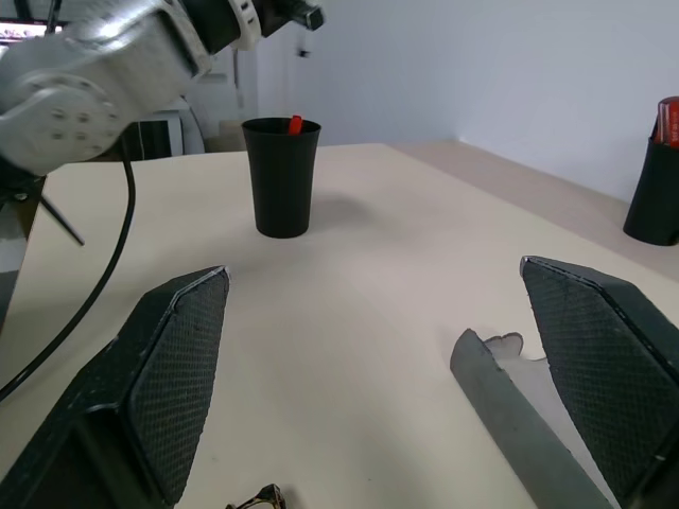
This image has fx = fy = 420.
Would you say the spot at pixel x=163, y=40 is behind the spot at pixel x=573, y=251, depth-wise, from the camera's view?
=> No
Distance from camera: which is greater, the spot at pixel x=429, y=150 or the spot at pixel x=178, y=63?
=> the spot at pixel x=429, y=150
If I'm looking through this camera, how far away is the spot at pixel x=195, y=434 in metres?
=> That's 0.077 m.
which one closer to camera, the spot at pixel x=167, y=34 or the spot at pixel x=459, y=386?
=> Going with the spot at pixel x=167, y=34.
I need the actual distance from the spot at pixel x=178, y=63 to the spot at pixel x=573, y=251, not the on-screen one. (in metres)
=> I get 0.435 m.
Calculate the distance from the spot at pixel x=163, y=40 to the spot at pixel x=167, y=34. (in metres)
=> My estimate is 0.004 m.
